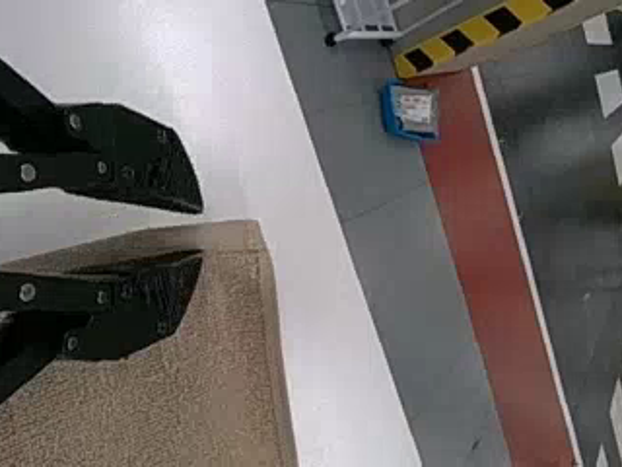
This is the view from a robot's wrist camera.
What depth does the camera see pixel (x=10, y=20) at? 214 mm
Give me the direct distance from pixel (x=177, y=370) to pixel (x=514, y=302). 2615 mm
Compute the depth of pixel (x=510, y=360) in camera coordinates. 2338 mm
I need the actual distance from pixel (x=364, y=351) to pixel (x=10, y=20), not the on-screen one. 306 mm
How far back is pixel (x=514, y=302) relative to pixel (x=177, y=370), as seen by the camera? 2236 mm
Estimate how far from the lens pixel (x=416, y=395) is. 1710 mm
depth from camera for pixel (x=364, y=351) 346 mm
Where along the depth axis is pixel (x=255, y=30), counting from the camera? 314 mm
